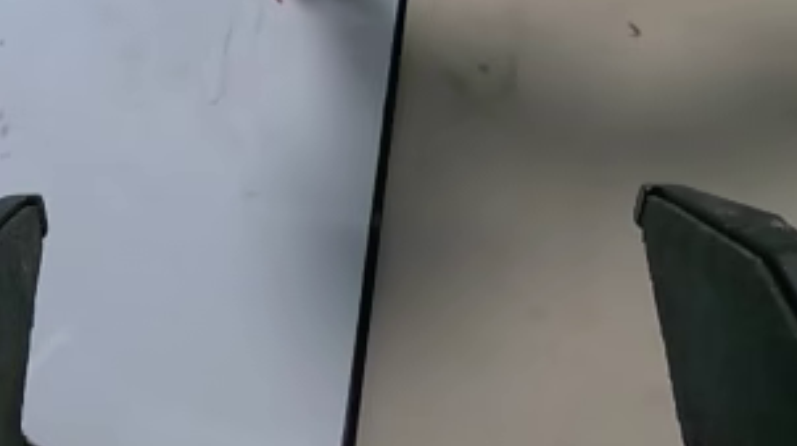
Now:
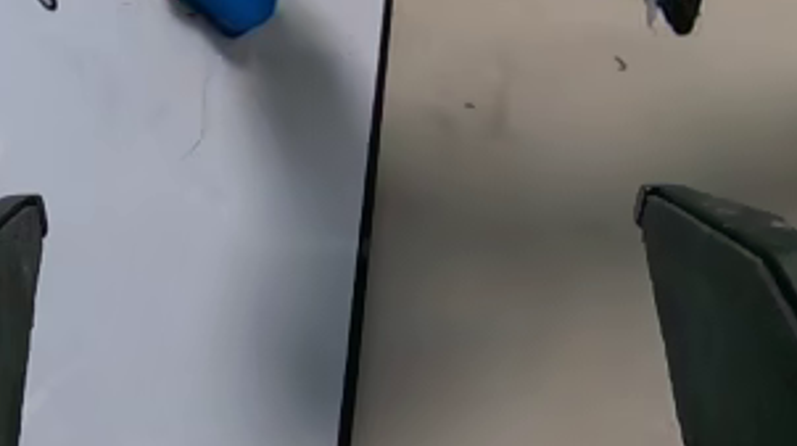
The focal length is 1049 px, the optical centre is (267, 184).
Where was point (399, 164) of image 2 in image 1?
[414, 126]
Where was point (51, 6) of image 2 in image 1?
out of view
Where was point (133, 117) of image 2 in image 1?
[157, 69]
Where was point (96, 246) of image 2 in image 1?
[121, 191]
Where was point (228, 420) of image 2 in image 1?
[245, 360]
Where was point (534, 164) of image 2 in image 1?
[546, 126]
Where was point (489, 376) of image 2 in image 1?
[497, 327]
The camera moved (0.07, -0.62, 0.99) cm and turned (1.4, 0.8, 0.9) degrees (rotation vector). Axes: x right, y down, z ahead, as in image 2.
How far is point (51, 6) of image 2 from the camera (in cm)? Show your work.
In image 1: out of view, so can't triangulate
Depth ≈ 26.8 cm
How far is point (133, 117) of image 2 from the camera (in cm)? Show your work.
In image 1: (157, 69)
Lens distortion: small
Corrected for the turn = (157, 69) rotated by (-1.4, -0.8, -0.9) degrees = (141, 97)
Parallax in y = 97 - 117 = -20 px
Pixels from centre = 97 - 184 = -87 px
Depth = (focal length × move down - pixels from centre × move ahead) / parallax = (1049 × (-0.62) - (-87) × 0.99) / (-20) = (-650.38 - (-86.13)) / (-20) = -564.25 / (-20) = 28.2 cm
